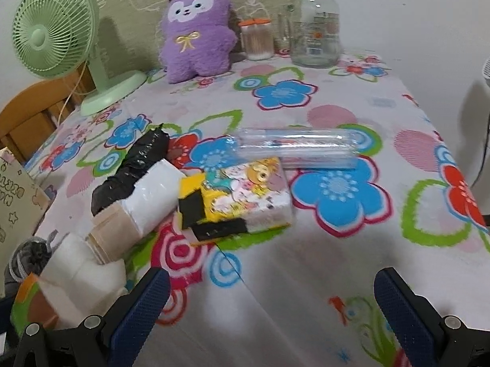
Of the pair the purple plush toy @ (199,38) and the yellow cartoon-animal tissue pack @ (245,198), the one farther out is the purple plush toy.
